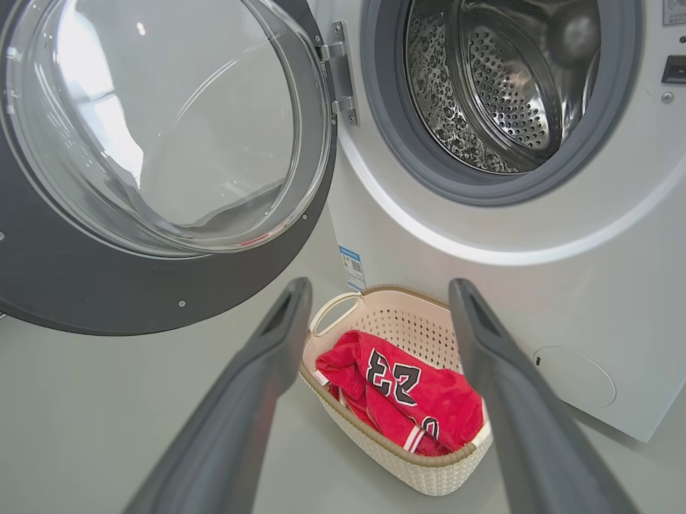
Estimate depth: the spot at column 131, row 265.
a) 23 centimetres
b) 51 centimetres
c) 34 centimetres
c
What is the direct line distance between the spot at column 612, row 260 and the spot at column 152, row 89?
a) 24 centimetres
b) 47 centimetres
b
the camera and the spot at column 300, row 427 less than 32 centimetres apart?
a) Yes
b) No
b
